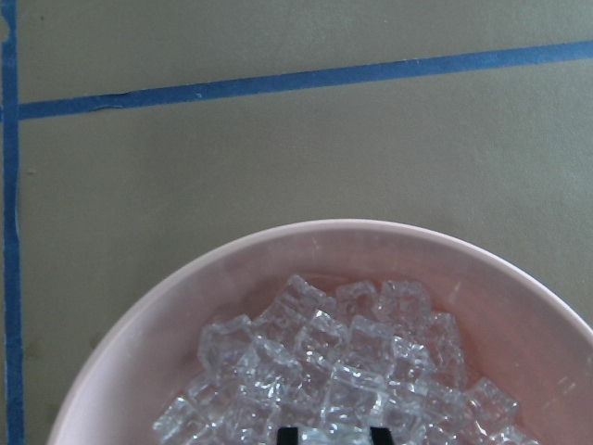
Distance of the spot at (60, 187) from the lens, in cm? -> Roughly 25.0 cm.
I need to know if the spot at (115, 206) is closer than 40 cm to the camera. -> Yes.
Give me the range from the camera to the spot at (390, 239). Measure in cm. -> Roughly 14.8 cm.
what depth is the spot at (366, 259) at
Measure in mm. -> Roughly 171 mm.
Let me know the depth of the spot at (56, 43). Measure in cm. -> Roughly 26.0 cm.
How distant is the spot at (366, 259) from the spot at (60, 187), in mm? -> Roughly 187 mm.
